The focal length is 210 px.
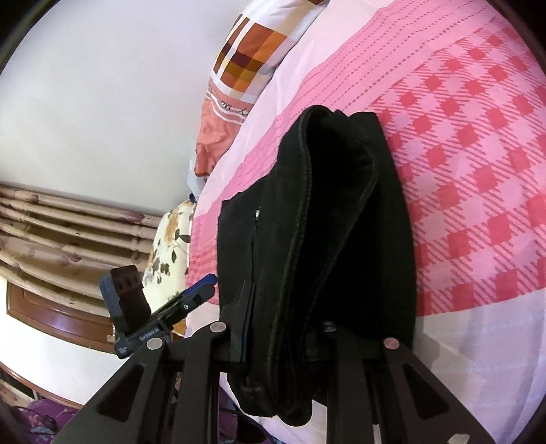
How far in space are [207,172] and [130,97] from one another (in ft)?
1.40

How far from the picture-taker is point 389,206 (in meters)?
0.11

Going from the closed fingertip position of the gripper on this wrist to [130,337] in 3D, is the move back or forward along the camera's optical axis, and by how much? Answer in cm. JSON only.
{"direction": "forward", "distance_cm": 5.4}

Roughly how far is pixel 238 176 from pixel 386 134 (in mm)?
345

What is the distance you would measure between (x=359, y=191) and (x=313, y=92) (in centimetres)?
18.6

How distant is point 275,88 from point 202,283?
0.36 m

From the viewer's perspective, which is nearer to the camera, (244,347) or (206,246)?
(244,347)

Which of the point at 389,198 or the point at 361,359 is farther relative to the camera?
the point at 389,198

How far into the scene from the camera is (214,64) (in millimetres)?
389

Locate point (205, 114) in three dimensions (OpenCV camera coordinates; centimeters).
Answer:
(-21.2, -35.3, 53.8)

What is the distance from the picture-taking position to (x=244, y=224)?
244 millimetres

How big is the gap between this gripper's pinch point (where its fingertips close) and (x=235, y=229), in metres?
0.14

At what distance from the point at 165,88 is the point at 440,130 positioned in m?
0.74

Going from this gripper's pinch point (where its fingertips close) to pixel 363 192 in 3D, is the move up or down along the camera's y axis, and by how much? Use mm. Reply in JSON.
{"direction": "up", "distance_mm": 57}

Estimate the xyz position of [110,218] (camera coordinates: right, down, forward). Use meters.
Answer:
(-1.077, -0.085, 1.059)

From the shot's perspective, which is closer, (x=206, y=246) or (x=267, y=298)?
(x=267, y=298)

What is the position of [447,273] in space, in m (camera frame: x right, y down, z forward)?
(0.089, 0.021, 0.080)

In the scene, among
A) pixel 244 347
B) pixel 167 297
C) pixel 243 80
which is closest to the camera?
pixel 244 347

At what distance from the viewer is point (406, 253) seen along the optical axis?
101 millimetres

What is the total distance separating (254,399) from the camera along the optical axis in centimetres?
6.6

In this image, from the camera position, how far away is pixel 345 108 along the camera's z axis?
161 mm

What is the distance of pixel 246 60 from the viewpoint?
1.102 feet

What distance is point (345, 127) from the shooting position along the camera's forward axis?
10.6cm

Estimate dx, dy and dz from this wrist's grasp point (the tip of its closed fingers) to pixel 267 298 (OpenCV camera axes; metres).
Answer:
(-0.004, -0.011, -0.051)

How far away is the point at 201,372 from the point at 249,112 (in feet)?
1.73

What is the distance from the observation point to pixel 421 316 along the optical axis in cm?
8.8

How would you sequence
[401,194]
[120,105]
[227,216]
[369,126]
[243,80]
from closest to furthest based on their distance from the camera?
[401,194], [369,126], [227,216], [243,80], [120,105]
